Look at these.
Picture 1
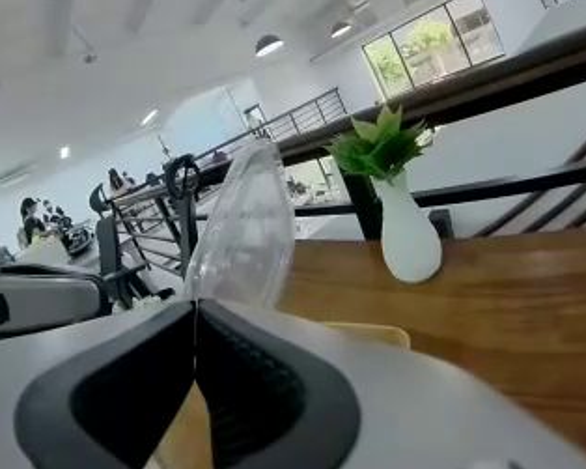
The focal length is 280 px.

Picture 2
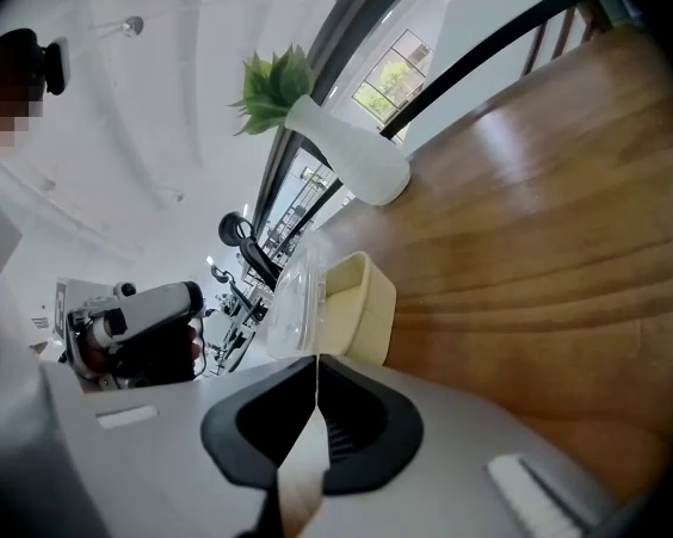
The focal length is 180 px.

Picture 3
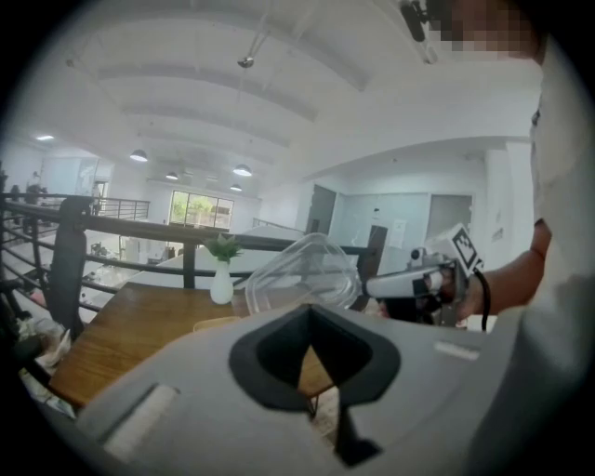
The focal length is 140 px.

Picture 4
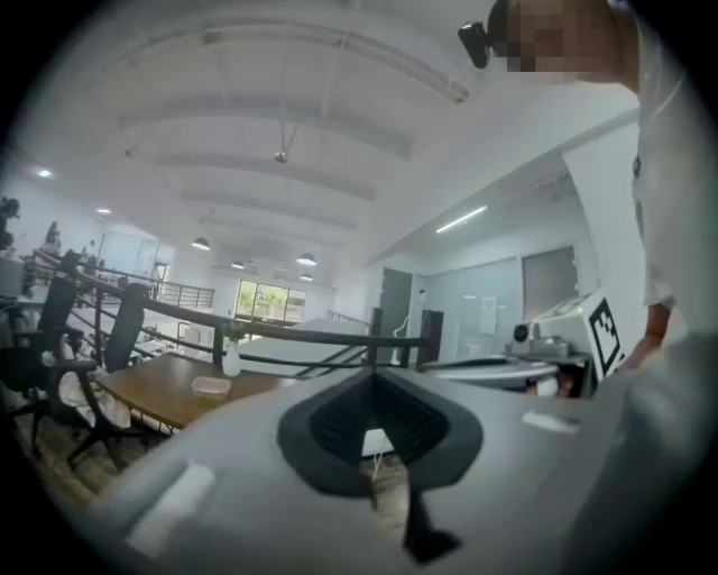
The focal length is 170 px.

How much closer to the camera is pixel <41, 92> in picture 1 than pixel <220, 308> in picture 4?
2.63 m

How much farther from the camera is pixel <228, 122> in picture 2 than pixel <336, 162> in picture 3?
1.15 m

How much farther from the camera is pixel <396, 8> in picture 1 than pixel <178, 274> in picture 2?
1.35 m

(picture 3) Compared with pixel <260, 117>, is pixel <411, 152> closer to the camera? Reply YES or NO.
YES

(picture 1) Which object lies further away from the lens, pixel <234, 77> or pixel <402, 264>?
Pixel <234, 77>

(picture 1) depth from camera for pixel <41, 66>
~2.66 m

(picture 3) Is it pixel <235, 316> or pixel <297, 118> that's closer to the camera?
Pixel <235, 316>

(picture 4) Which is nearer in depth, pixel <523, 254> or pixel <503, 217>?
Pixel <523, 254>

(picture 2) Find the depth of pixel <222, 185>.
~3.79 m

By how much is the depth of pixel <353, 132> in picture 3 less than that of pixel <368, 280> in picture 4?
2.27 m

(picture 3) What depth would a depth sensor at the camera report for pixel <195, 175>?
~4.87 m

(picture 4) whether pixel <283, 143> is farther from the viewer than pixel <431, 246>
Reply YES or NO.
NO

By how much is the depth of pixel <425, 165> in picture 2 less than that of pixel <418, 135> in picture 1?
0.22 m

